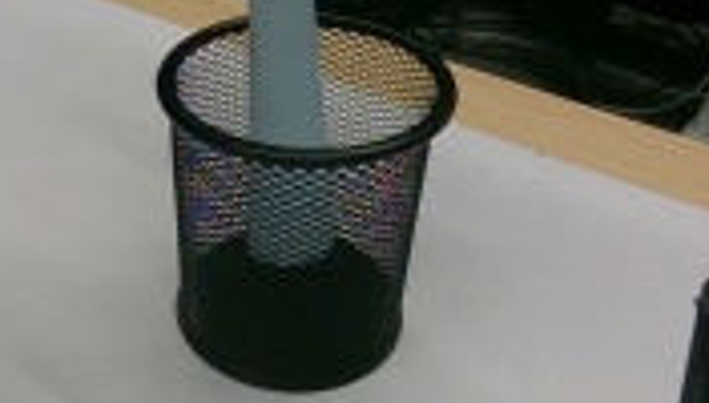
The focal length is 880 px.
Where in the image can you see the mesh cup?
(308, 235)

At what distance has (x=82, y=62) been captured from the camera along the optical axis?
0.467m

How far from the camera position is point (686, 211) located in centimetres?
40.7

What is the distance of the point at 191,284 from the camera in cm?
28.9

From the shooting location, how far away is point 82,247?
342 millimetres

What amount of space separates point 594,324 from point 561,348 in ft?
0.066

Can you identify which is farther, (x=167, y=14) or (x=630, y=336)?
(x=167, y=14)

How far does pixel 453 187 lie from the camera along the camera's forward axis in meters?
0.405

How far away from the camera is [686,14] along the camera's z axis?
1.922 m

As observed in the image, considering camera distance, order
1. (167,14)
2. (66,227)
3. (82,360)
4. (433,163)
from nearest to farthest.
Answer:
(82,360) < (66,227) < (433,163) < (167,14)

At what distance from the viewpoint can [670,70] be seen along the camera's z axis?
6.387 ft

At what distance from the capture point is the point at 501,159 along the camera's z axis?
1.405 ft

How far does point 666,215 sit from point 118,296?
23.6cm

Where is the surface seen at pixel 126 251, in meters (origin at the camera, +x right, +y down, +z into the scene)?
(-0.092, 0.020, 0.343)

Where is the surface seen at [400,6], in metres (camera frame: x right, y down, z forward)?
(0.091, -0.432, 2.025)

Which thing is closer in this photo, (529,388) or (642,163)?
(529,388)

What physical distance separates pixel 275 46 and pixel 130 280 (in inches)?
4.73

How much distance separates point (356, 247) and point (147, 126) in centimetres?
19.2
